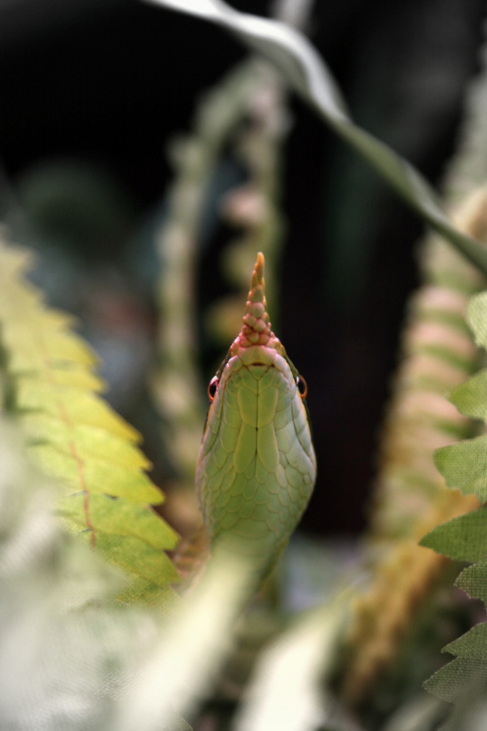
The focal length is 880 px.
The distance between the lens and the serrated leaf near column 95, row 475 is 11 cm.
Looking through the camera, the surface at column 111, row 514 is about 11 cm away.
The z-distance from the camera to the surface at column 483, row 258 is 13 cm.
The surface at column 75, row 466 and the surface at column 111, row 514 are 1 cm apart.
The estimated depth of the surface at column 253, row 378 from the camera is 12 cm.
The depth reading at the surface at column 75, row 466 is 11 cm.
